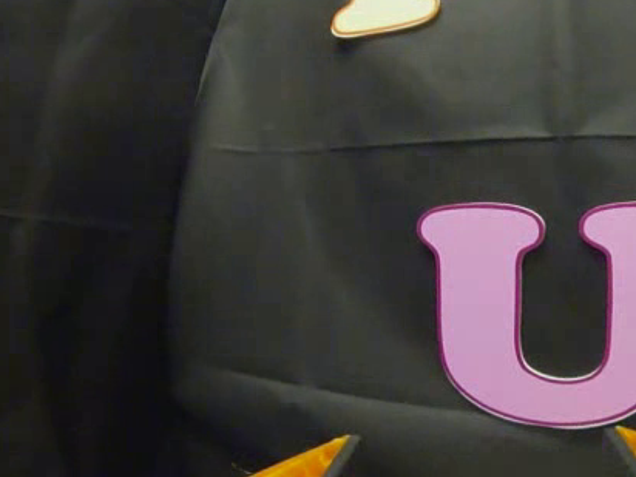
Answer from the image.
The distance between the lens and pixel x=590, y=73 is 43.9 cm.
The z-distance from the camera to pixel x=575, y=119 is 44.9 cm.
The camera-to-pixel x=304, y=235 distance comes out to 66.8 cm.
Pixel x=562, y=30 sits 45.9 cm from the camera.
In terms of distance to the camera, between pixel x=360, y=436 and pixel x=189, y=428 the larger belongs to pixel x=189, y=428.
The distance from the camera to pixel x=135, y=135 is 64.6 cm.
